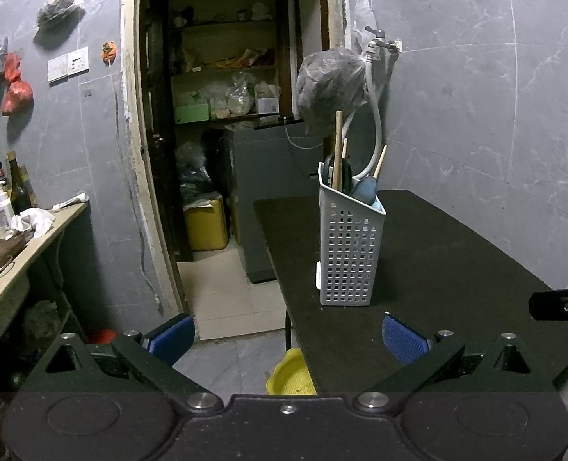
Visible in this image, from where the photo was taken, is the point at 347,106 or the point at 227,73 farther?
the point at 227,73

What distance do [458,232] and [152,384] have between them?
27.50 inches

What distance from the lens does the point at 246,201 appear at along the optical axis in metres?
1.473

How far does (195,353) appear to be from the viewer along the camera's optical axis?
4.123 ft

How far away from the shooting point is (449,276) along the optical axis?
0.452 m

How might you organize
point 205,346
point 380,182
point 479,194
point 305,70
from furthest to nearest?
point 205,346 → point 380,182 → point 305,70 → point 479,194

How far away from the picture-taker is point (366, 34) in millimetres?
759

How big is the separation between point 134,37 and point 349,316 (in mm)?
1068

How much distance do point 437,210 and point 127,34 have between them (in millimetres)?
1143

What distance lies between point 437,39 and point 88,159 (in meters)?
1.174

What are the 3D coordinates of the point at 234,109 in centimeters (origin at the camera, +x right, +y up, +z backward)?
(-38.0, 93.9, -210.1)

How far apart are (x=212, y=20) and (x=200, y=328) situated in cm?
214.9

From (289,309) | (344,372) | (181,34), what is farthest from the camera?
(181,34)

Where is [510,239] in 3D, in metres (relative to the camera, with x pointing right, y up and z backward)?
(0.490, -0.011, -0.497)

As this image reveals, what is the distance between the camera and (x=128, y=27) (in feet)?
2.360

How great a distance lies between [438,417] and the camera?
45 mm

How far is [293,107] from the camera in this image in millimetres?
1988

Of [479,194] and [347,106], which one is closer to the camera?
[479,194]

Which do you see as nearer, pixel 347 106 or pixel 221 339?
pixel 347 106

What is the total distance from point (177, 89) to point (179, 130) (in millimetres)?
335

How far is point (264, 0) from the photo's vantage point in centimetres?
176.5

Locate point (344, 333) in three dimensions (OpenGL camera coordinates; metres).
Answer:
(0.078, -0.133, -0.358)

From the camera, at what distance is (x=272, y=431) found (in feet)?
0.157
